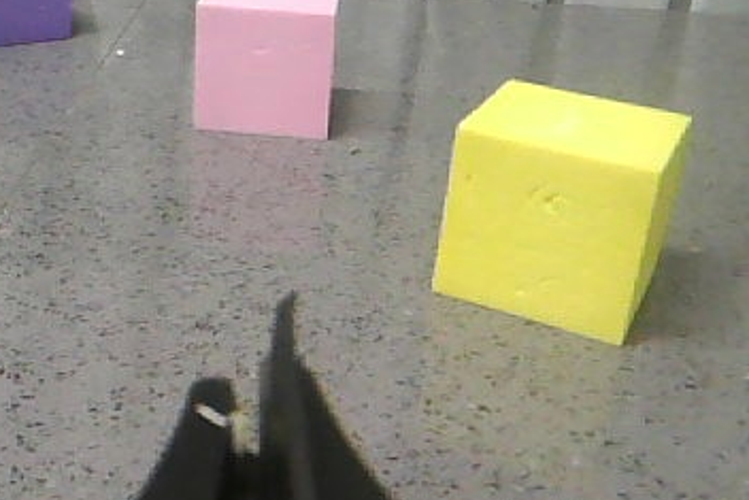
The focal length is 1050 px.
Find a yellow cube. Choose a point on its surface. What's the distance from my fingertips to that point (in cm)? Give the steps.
Where the fingertips would meet: pixel (263, 454), depth: about 11.7 cm
Yellow cube: pixel (567, 179), depth: about 31.7 cm
Forward = object depth - fingertip depth = 31.7 - 11.7 = 20.0 cm
Right of the fingertips: about 9.7 cm
Down from the fingertips: about -2.8 cm
Straight-line distance = sqrt(forward^2 + right^2 + down^2) = sqrt(20.0^2 + 9.7^2 + (-2.8)^2) = 22.4 cm
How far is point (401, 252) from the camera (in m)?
0.38
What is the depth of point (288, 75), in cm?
46.9
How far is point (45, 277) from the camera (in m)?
0.35
